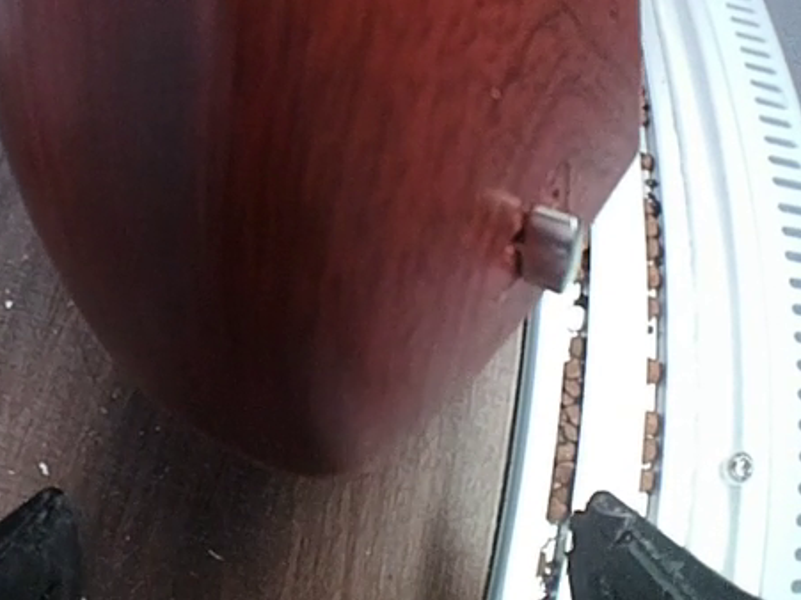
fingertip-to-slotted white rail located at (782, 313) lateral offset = right: 16.8 cm
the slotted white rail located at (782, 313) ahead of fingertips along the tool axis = 8.2 cm
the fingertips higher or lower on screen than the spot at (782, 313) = lower
